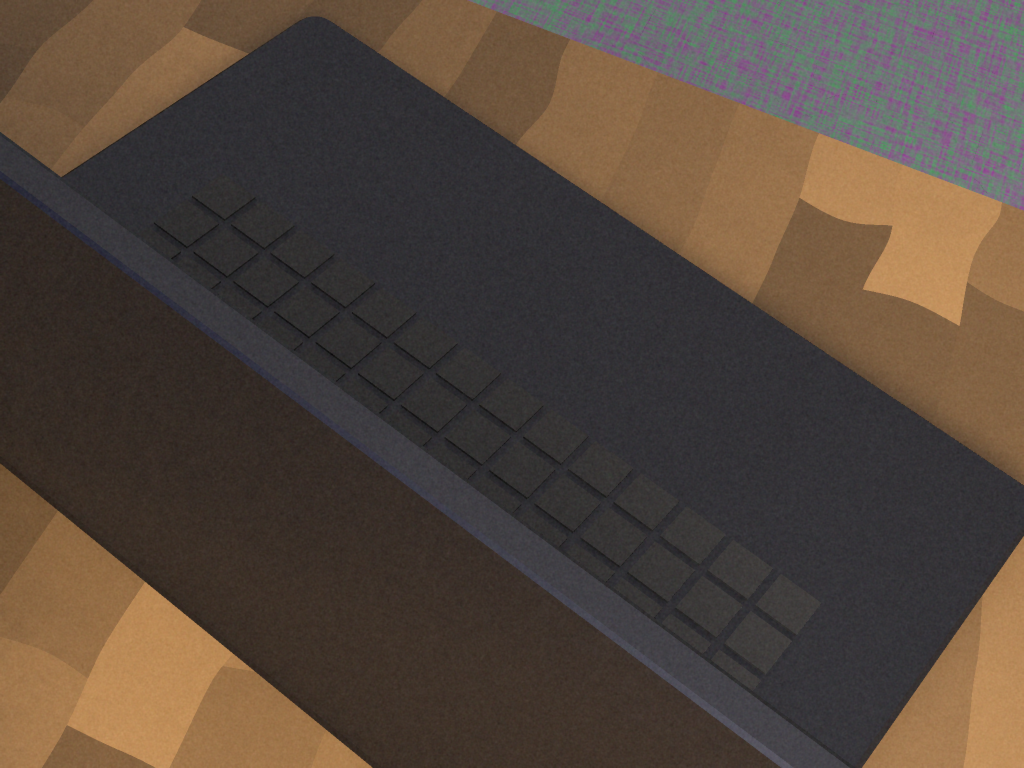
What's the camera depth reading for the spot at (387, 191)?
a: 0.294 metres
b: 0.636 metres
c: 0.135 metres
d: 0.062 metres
b: 0.636 metres

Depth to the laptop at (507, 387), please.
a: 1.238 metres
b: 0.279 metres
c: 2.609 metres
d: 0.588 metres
d: 0.588 metres

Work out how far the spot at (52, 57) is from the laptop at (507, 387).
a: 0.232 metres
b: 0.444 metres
a: 0.232 metres

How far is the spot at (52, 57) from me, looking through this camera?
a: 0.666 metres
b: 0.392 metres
a: 0.666 metres

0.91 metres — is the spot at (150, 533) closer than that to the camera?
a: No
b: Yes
b: Yes

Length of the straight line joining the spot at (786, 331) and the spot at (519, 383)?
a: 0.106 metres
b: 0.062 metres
a: 0.106 metres

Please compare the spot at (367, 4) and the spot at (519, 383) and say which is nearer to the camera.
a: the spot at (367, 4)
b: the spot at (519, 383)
b: the spot at (519, 383)

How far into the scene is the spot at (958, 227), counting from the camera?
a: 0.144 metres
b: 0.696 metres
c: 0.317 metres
b: 0.696 metres

